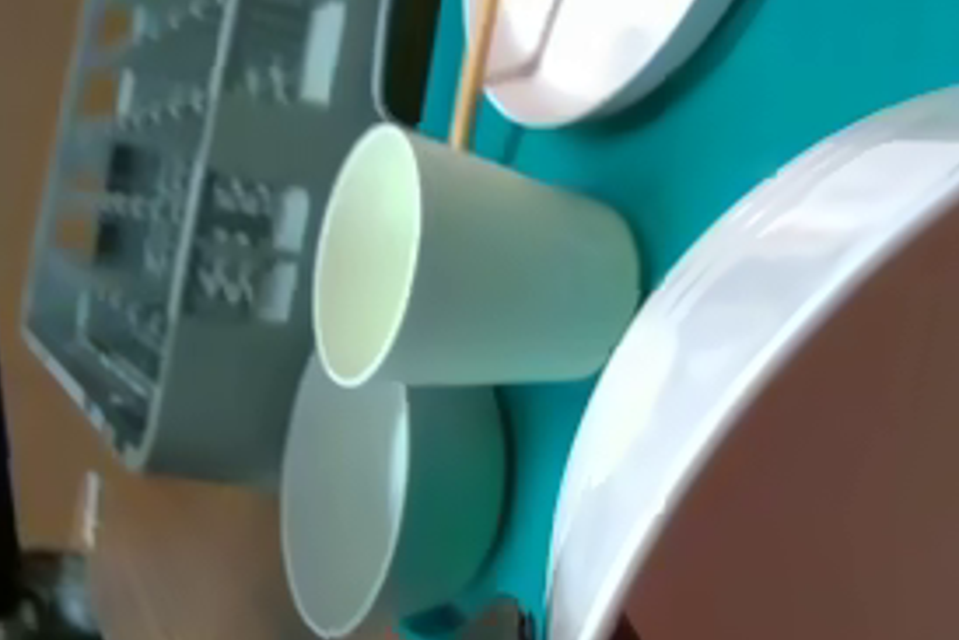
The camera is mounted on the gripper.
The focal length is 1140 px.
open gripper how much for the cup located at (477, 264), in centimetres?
6.4 centimeters
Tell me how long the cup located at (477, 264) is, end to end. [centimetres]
9.9 centimeters
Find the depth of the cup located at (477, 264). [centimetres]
31.2 centimeters
